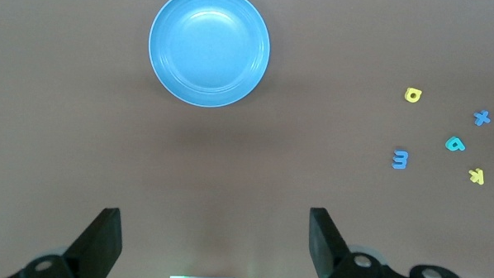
**hmm, the blue plate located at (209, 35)... left of my hand or right?**
left

**in gripper frame, up/down to the blue plate? Give it in centimeters. No need to be exact. Leave out the unit. Use signs: + is up.**
13

**Given the gripper's current pointing direction, how far ahead of the fingertips is the blue plate? Give it in centimeters. No need to be exact. Leave out the unit.**
39

